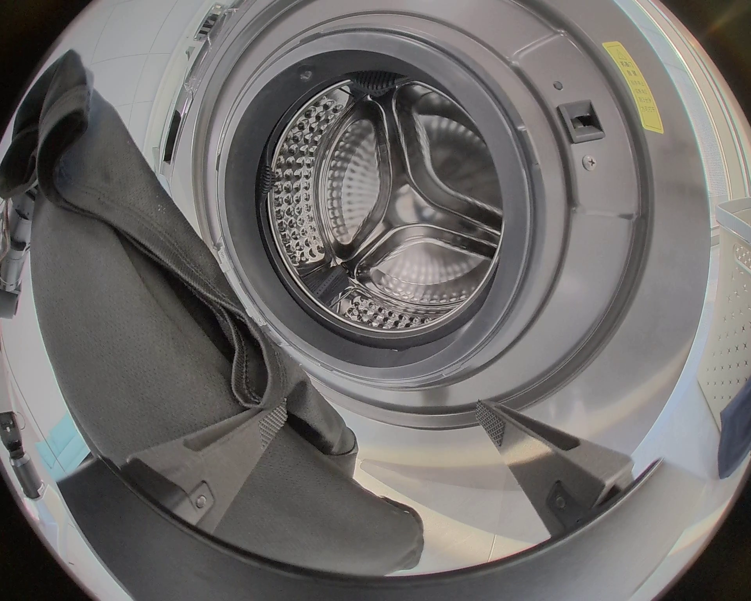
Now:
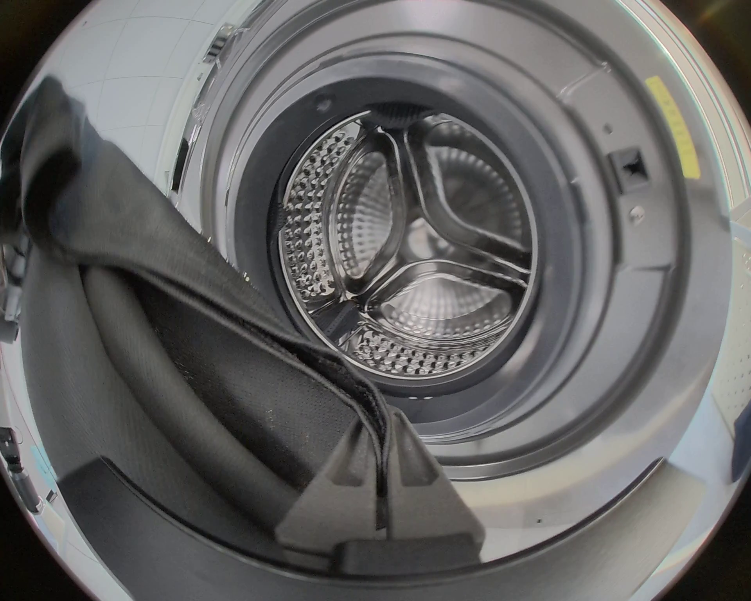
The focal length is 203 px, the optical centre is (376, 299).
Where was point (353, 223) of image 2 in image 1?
[342, 190]
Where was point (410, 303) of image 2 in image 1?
[398, 269]
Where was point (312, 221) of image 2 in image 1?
[302, 187]
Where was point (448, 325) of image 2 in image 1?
[435, 291]
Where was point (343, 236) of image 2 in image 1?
[333, 203]
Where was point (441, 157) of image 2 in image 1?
[431, 126]
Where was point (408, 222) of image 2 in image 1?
[395, 188]
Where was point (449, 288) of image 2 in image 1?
[436, 254]
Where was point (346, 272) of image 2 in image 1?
[336, 239]
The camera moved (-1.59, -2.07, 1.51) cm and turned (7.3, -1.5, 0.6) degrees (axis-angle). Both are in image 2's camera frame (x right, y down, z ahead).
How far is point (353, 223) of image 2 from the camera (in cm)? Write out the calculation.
Same point in image 1: (342, 190)
Lens distortion: too large to triangulate
Depth ≈ 46.3 cm
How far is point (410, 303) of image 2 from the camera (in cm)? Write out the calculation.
Same point in image 1: (398, 269)
Lens distortion: small
Without the rotation = (398, 269) rotated by (-7.3, 1.5, -0.6) degrees = (403, 295)
Disparity in y = 295 - 303 = -8 px, too small to triangulate
Depth ≈ 45.7 cm
